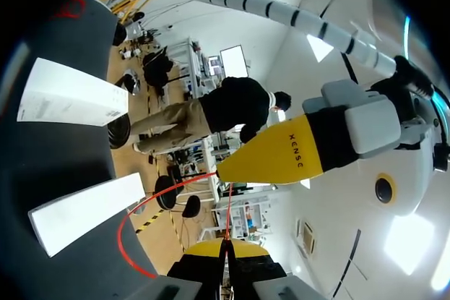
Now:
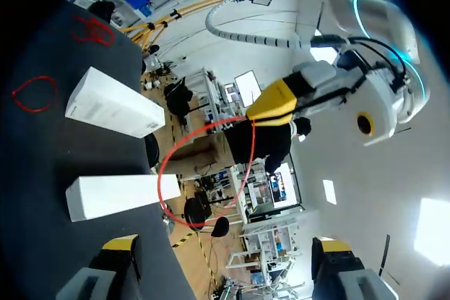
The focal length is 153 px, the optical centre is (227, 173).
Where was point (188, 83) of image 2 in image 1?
[171, 52]
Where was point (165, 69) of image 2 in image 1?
[148, 37]
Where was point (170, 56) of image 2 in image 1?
[155, 23]
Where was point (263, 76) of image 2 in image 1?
[251, 53]
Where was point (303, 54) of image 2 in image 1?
[298, 36]
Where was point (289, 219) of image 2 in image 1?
[261, 196]
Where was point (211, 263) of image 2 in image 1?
[182, 239]
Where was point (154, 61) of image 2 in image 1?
[136, 29]
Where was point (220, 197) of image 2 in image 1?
[193, 171]
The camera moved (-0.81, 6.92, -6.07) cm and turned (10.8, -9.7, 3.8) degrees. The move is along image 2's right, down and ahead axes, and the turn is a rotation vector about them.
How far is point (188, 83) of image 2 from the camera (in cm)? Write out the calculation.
Match in image 1: (171, 52)
Lens distortion: too large to triangulate
Estimated depth ≈ 240.5 cm
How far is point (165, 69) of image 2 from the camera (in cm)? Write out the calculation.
Match in image 1: (148, 37)
Lens distortion: too large to triangulate
Estimated depth ≈ 206.6 cm
